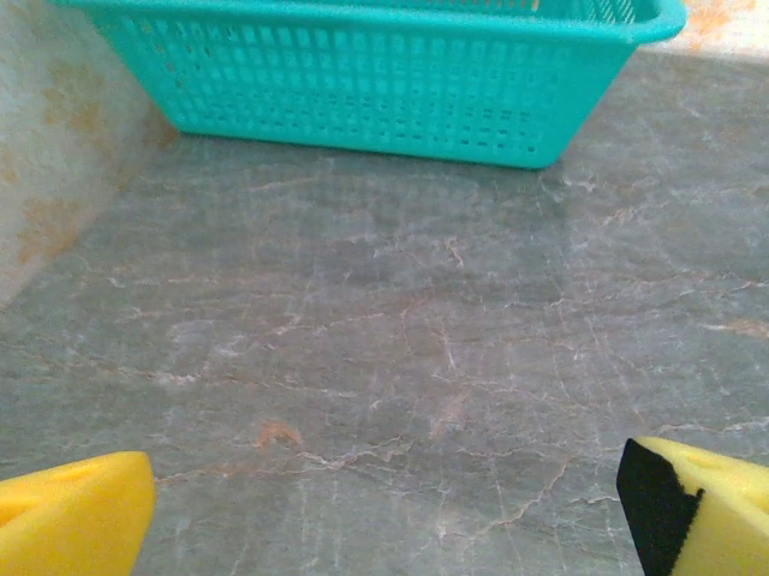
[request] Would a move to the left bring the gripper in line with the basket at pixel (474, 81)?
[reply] Nope.
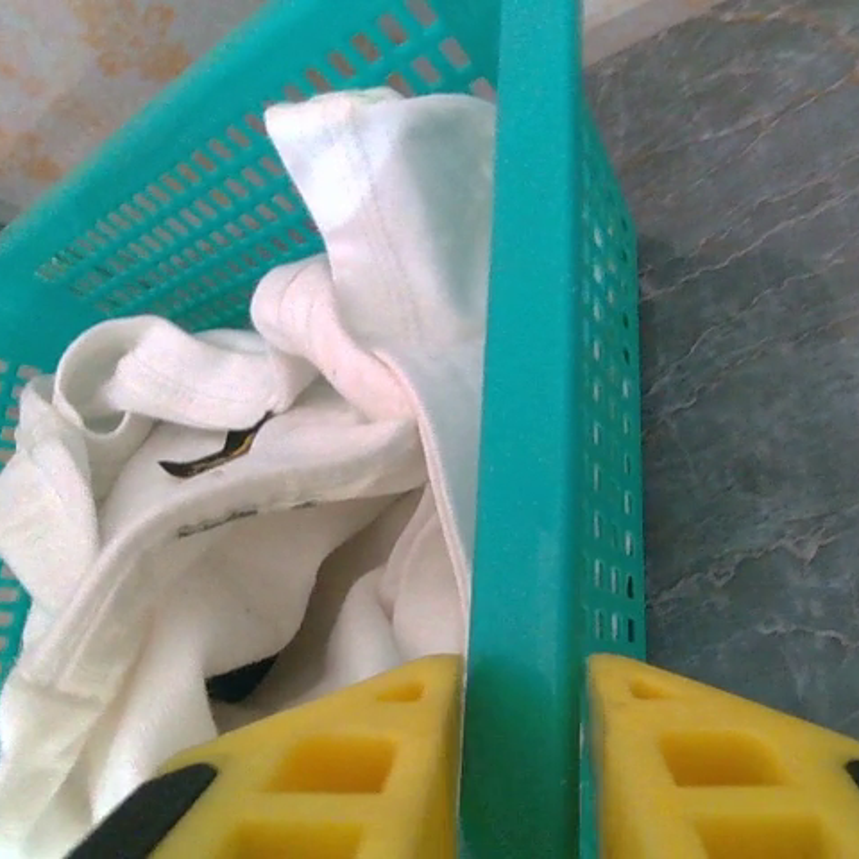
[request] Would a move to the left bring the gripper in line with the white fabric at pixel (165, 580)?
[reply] Yep.
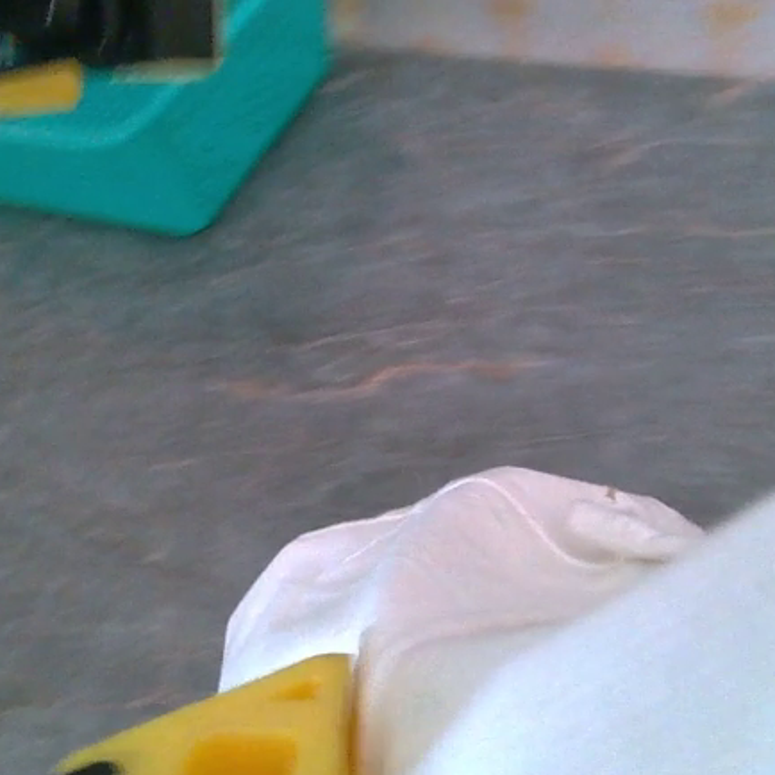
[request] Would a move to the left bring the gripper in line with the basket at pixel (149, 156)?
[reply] Yep.
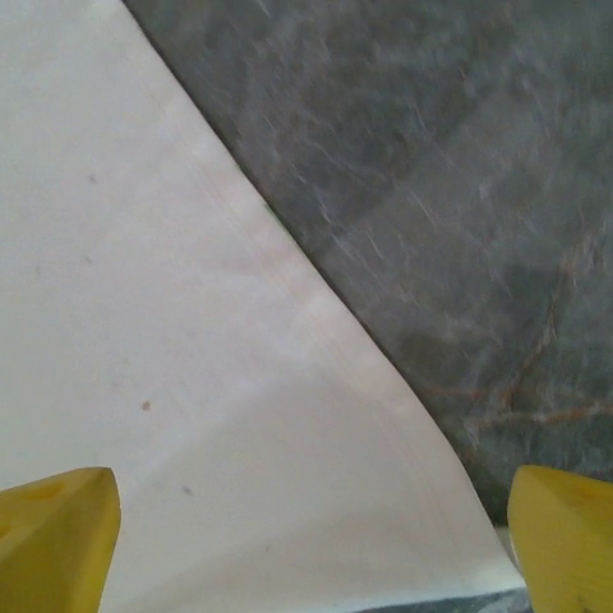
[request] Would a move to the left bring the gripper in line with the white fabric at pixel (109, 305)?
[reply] Yep.
